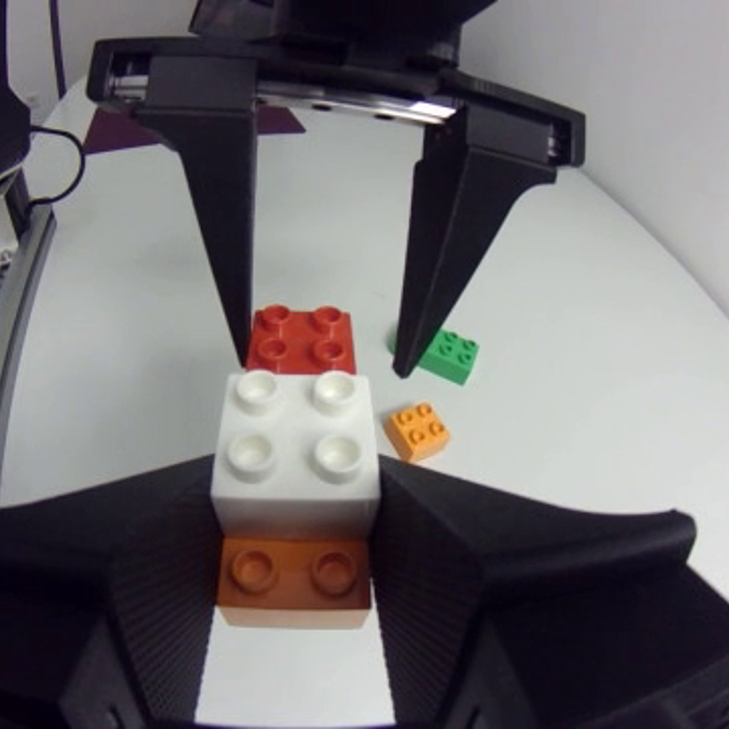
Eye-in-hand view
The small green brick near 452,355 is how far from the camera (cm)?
Maybe 34 centimeters.
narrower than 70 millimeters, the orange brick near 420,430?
yes
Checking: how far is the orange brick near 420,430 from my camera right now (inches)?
Depth: 11 inches.
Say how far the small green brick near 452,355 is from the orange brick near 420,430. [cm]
8 centimeters or so.
